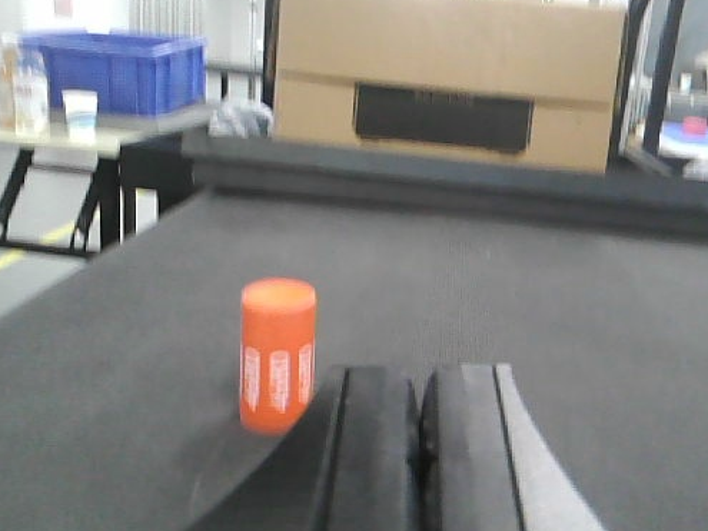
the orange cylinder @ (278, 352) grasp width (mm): 42
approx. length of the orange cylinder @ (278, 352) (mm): 93
